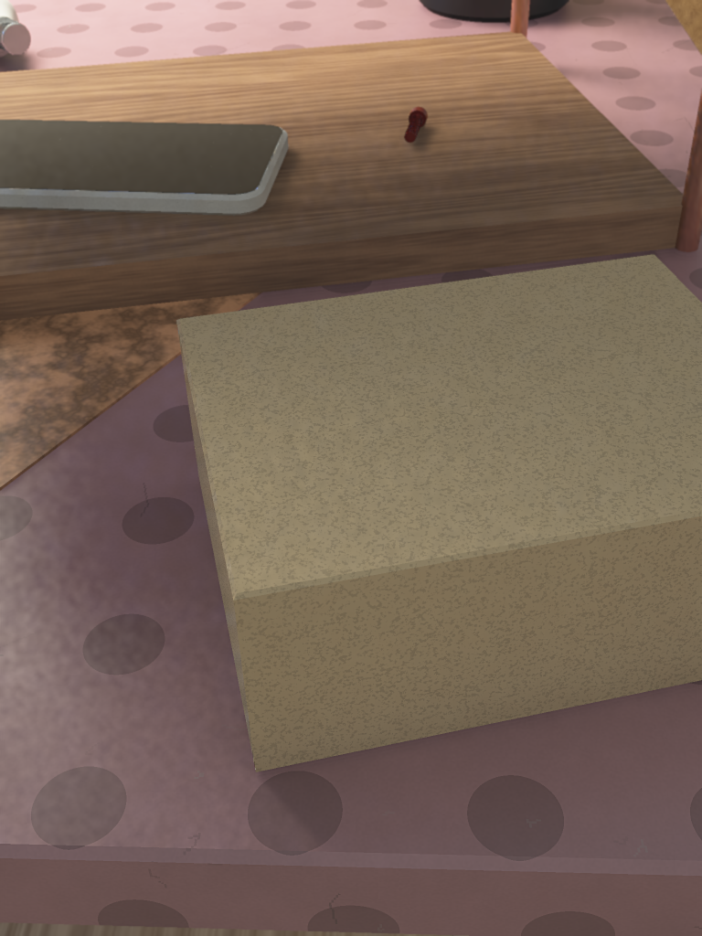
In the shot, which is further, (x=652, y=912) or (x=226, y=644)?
(x=226, y=644)

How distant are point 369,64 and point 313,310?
0.301 m

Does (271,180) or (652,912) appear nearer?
(652,912)

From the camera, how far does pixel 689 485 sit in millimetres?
216

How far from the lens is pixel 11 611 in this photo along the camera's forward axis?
10.48 inches

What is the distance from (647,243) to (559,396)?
7.35 inches

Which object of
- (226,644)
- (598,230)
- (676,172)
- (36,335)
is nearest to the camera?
(226,644)

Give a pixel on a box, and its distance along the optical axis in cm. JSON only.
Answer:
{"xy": [452, 501], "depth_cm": 21.4}

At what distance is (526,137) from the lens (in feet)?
1.478

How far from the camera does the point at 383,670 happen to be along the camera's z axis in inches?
8.50

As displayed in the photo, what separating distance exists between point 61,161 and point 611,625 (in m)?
0.301

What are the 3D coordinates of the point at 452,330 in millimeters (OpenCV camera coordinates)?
(25, -34, 264)

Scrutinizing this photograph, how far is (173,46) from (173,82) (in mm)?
119

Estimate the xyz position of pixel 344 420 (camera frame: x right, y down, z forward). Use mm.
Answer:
(-2, -11, 236)

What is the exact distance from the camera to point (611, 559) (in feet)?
0.693

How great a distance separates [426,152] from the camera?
17.36 inches

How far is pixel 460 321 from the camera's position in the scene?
26.8 cm

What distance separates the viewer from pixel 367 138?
454mm
